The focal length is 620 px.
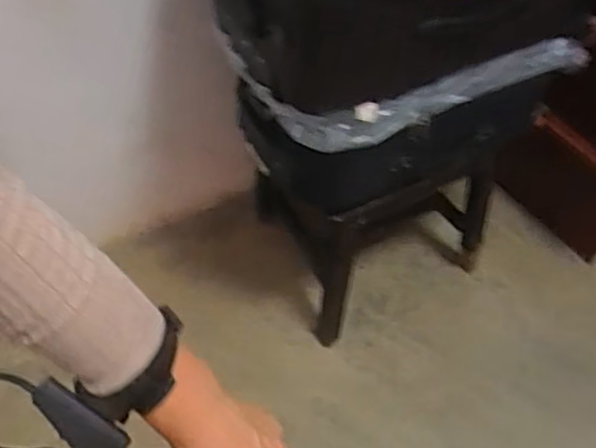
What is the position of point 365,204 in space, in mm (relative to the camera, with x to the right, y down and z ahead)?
(117, -34, 1065)

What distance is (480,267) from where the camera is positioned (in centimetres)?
145.8

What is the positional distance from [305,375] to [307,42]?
0.761 m

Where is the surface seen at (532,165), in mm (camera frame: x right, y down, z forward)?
(487, -123, 1273)

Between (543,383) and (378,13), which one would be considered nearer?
(378,13)

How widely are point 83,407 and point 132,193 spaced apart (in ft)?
3.934

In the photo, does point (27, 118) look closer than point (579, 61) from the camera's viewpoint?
No

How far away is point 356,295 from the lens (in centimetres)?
141.6

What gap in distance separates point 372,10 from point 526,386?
91.3cm

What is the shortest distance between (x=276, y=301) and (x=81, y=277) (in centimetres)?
108.2

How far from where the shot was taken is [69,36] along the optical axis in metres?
1.220

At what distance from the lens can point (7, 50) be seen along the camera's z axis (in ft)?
4.254

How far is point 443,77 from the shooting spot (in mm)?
927

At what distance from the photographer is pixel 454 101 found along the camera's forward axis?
93.6 cm

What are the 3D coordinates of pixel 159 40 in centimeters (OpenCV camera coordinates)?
(-26.0, -34.6, 114.1)

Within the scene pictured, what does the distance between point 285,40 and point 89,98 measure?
2.254ft

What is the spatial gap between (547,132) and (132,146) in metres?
0.904

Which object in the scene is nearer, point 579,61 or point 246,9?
point 246,9

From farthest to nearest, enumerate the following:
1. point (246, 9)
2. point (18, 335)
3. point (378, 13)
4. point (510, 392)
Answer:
point (510, 392) → point (246, 9) → point (378, 13) → point (18, 335)

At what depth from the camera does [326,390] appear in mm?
1310

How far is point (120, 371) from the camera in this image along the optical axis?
383 mm

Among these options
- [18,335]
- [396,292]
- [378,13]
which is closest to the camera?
[18,335]

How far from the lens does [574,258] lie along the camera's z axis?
1447mm
